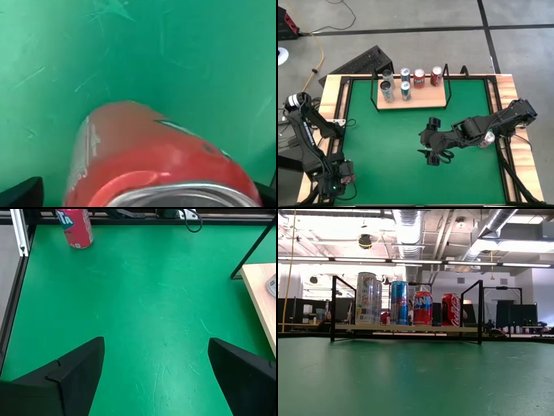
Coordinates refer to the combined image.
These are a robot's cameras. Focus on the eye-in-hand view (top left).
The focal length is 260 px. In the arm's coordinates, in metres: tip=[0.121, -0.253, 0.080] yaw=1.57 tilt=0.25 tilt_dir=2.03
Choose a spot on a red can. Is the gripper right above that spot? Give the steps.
Red can: at (151, 173)
Where the gripper would land: (137, 189)
Error right in the image ≈ -0.011 m (measured in the arm's xy plane; from this camera angle, the point appears right of the landing spot)
Error up in the image ≈ 0.023 m
Image right, in the arm's axes = (cos(yaw), sin(yaw)) = (cos(1.57), sin(1.57)) = (0.001, 1.000)
Image up, in the arm's axes = (-sin(yaw), cos(yaw)) = (-1.000, 0.001)
Move = error right × image right + error up × image up = -0.011 × (0.001, 1.000) + 0.023 × (-1.000, 0.001) = (-0.023, -0.011) m
Target = tip + move = (0.121, -0.253) + (-0.023, -0.011) = (0.098, -0.264) m
Distance to move = √((-0.023)² + (-0.011)²) = 0.025 m
Lined up (within 0.02 m)? 0.025 ≥ 0.02, so no
